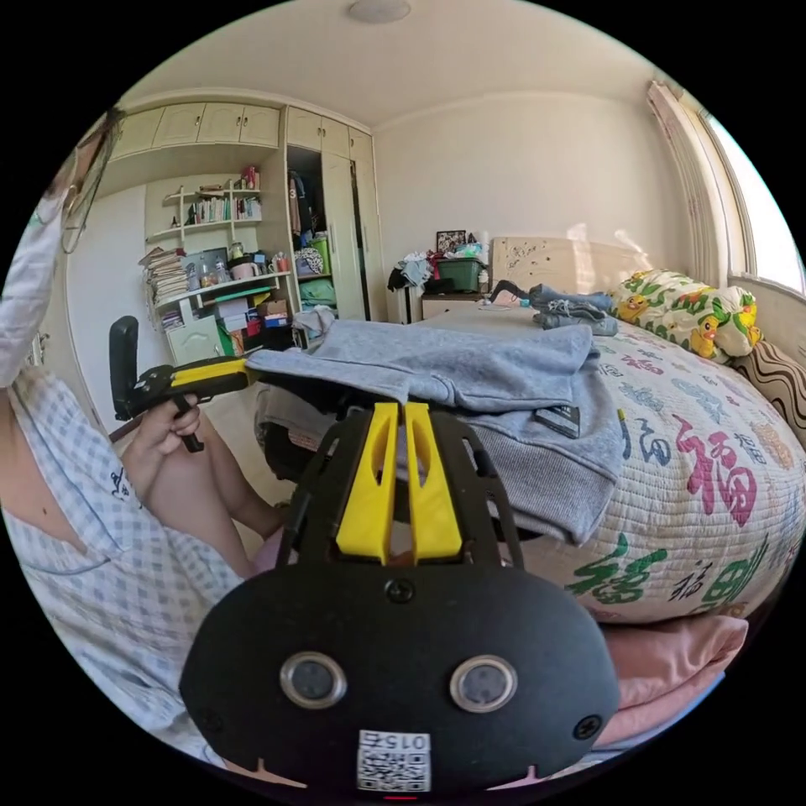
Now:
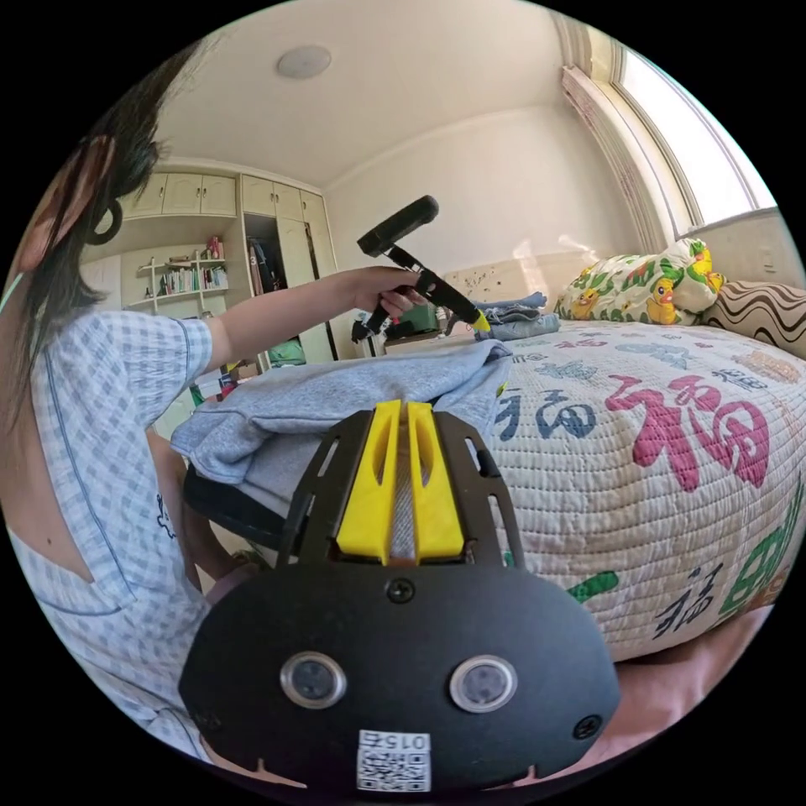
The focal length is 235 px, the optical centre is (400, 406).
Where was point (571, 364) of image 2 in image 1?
[644, 391]
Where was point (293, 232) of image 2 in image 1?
[337, 169]
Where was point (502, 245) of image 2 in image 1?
[557, 222]
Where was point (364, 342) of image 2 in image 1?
[401, 291]
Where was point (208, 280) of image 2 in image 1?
[241, 210]
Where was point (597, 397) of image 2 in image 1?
[669, 435]
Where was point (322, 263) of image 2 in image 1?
[364, 203]
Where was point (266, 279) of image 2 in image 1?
[304, 213]
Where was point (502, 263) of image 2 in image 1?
[554, 239]
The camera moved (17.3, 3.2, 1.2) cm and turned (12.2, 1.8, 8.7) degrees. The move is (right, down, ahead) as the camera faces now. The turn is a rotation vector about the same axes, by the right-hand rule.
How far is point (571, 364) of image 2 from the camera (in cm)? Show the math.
Same point in image 1: (644, 391)
Lens distortion: too large to triangulate
Estimated depth ≈ 29.9 cm
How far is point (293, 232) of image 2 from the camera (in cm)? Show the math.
Same point in image 1: (337, 169)
Lens distortion: too large to triangulate
Estimated depth ≈ 224.6 cm
